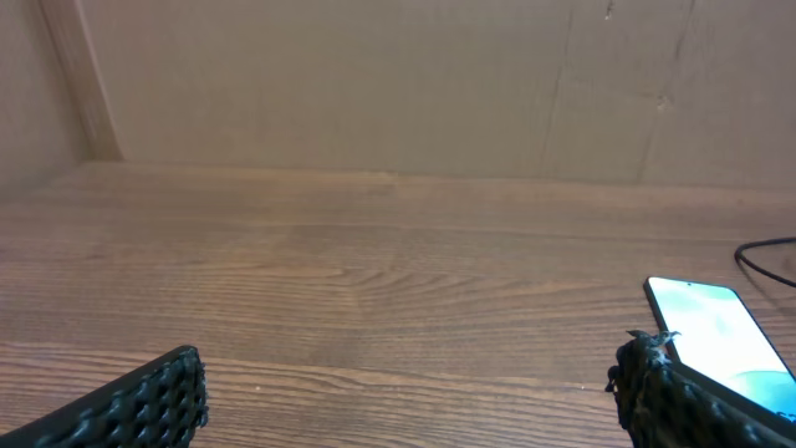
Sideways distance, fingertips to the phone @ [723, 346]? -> 0.254 m right.
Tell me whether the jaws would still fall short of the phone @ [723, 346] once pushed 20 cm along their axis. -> No.
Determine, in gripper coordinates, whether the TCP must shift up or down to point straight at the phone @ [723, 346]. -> Down.
